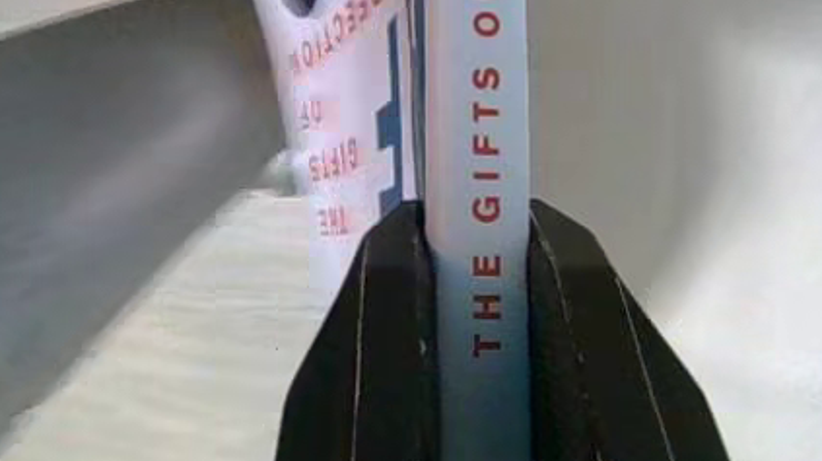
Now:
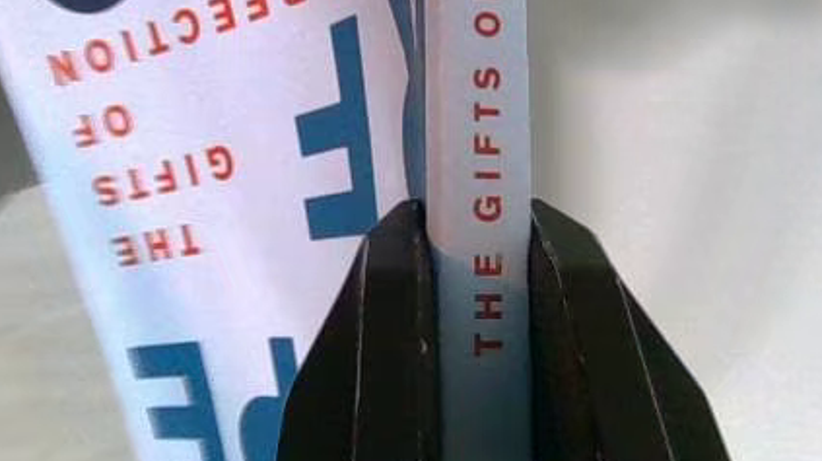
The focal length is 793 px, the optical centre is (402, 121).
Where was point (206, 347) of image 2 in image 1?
hidden
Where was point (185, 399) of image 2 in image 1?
hidden
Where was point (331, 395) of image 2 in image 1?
on the gripper
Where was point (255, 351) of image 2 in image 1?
hidden
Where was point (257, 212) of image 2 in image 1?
hidden
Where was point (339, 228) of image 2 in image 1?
hidden
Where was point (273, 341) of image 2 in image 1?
hidden
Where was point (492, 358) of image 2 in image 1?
moved
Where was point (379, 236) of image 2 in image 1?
on the gripper
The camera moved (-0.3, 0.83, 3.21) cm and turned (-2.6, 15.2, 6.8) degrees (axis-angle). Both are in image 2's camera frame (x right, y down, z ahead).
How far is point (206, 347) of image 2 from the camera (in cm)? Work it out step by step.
Same point in image 1: hidden, so can't triangulate
Depth ≈ 17.2 cm
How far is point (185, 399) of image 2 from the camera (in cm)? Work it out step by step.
Same point in image 1: hidden, so can't triangulate
Depth ≈ 17.6 cm
